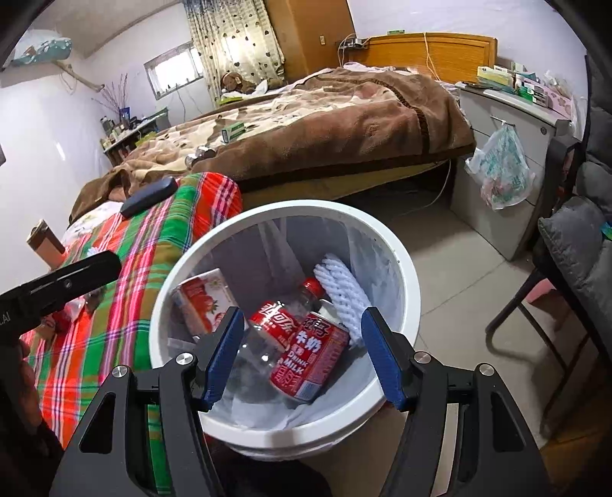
Where along the depth axis is the spot at (172, 105), counting from the camera? Round it. Tell me briefly.
=> Estimated at 201 centimetres.
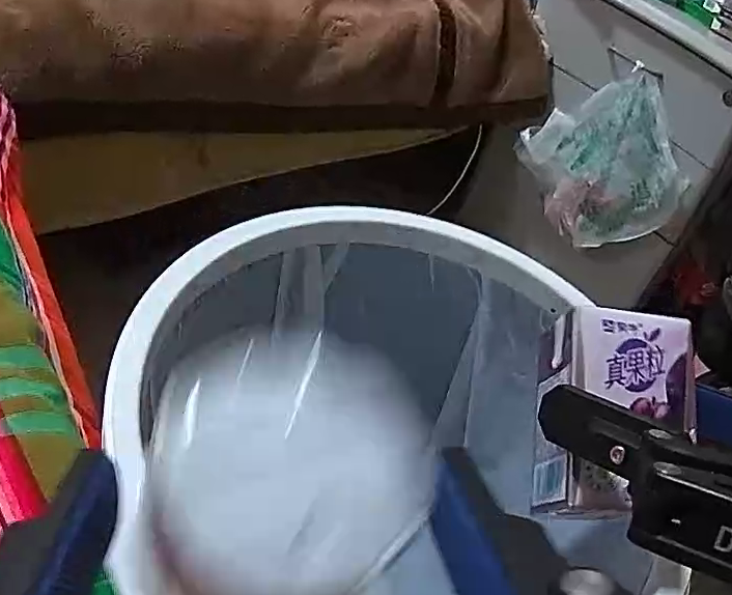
Where along the depth axis is the spot at (334, 51), counting from the camera? Round it. Tell me briefly.
=> Estimated at 76 centimetres.
